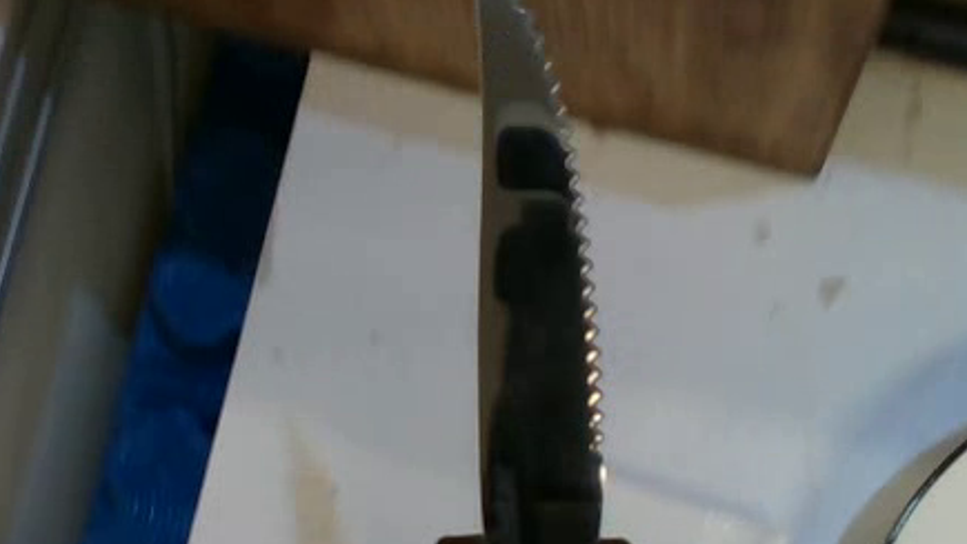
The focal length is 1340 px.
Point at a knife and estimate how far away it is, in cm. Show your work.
Location: (541, 398)
Edges: (478, 358), (596, 355)
Size in the image = sqrt((596 - 478)^2 + (358 - 355)^2) = 118 px
Actual size: about 1.4 cm
Distance from the camera = focal length * actual size / size in the image = 1340 * 1.4 / 118 = 15.9 cm
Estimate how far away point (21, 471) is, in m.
0.701
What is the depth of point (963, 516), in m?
0.370
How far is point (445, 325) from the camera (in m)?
0.438
